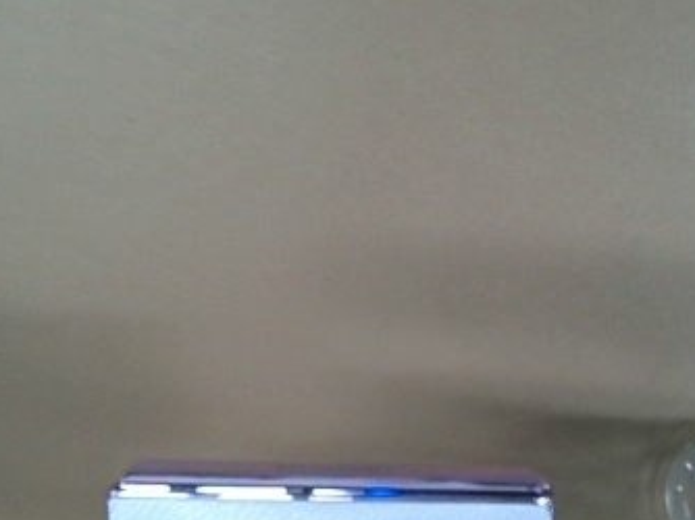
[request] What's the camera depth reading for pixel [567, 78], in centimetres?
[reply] About 29.9 cm
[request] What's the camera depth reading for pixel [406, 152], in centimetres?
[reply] About 30.4 cm
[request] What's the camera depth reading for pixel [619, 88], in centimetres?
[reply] About 30.0 cm
